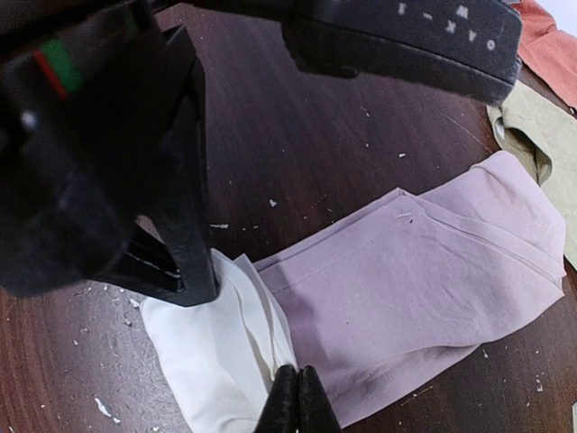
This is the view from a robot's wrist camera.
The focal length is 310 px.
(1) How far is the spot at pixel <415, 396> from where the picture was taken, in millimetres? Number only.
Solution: 118
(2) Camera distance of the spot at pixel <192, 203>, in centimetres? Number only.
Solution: 6.0
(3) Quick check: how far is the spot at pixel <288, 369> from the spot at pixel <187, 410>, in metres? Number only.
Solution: 0.060
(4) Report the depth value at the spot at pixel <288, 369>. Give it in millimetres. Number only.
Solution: 86
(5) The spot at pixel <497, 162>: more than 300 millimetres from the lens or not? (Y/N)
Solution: N
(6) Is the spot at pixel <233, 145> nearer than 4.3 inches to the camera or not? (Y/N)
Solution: N
